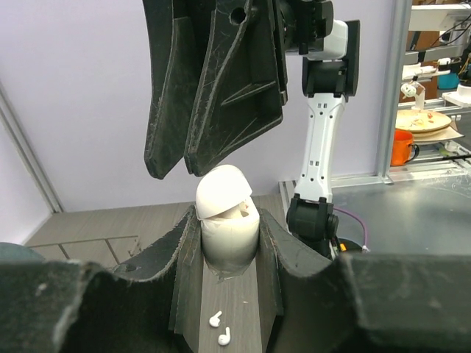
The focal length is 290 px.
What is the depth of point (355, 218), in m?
0.679
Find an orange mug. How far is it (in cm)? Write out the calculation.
Position in the image: (402, 145)
Edge pixels: (404, 164), (408, 132)
Span in the image = √((408 - 404)² + (164 - 132)²) = 32 px
Actual span ≈ 9.5 cm
Depth = focal length · actual span / span in the image = 290 · 9.5 / 32 = 86.1 cm
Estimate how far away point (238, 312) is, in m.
0.506
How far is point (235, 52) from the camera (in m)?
0.140
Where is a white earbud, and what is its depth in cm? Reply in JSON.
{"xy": [224, 338], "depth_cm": 45.9}
